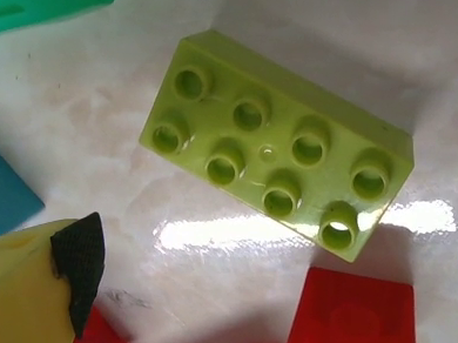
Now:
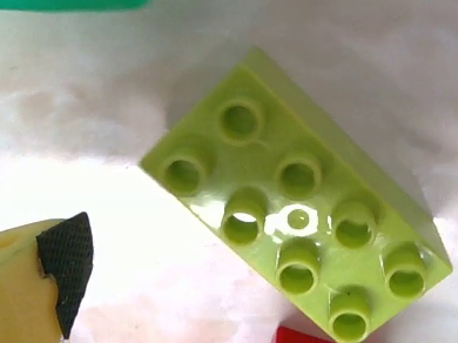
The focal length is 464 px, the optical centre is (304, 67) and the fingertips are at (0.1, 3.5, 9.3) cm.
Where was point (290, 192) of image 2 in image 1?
[247, 130]
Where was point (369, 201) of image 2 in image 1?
[317, 123]
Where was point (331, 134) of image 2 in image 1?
[282, 79]
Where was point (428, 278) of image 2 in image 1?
[391, 178]
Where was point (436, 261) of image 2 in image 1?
[396, 160]
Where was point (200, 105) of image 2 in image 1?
[163, 80]
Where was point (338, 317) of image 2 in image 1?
[324, 230]
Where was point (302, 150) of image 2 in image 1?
[244, 94]
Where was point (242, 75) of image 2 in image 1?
[184, 48]
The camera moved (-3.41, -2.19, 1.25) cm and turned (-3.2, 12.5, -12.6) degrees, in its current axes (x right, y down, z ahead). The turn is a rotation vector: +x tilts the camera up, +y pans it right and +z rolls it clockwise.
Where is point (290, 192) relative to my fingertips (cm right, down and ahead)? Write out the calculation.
Match in image 1: (247, 130)
Lens distortion: small
With the camera's turn undone = (247, 130) rotated by (3.2, -12.5, 12.6) degrees = (131, 81)
Disparity in x = 131 - 290 = -159 px
Pixels from centre = 131 - 304 = -173 px
Depth = (focal length · move right - pixels from centre · move ahead) / disparity = (464 · (-3.41) - (-173) · 1.25) / (-159) = (-1582.24 - (-216.25)) / (-159) = -1365.99 / (-159) = 8.6 cm
Right of the camera = (x - centre x) · depth / focal length = (290 - 304) · 8.6 / 464 = -0.3 cm
Down from the camera = (y - centre y) · depth / focal length = (192 - 67) · 8.6 / 464 = 2.3 cm
Offset = (right, down, depth) - fingertips = (-0.3, 2.3, 8.6) - (0.1, 3.5, 9.3) = (-0.4, -1.2, -0.7) cm
Is that point where the fingertips would close? maybe
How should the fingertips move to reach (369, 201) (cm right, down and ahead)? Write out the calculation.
Match in image 1: (317, 123)
Lens distortion: small
With the camera's turn undone = (317, 123) rotated by (3.2, -12.5, 12.6) degrees = (206, 88)
Disparity in x = 206 - 369 = -163 px
Pixels from centre = 206 - 304 = -98 px
Depth = (focal length · move right - pixels from centre · move ahead) / disparity = (464 · (-3.41) - (-98) · 1.25) / (-163) = (-1582.24 - (-122.5)) / (-163) = -1459.74 / (-163) = 9.0 cm
Right of the camera = (x - centre x) · depth / focal length = (369 - 304) · 9.0 / 464 = 1.3 cm
Down from the camera = (y - centre y) · depth / focal length = (201 - 67) · 9.0 / 464 = 2.6 cm
Offset = (right, down, depth) - fingertips = (1.3, 2.6, 9.0) - (0.1, 3.5, 9.3) = (1.2, -0.9, -0.3) cm
Is that point where the fingertips would close? yes
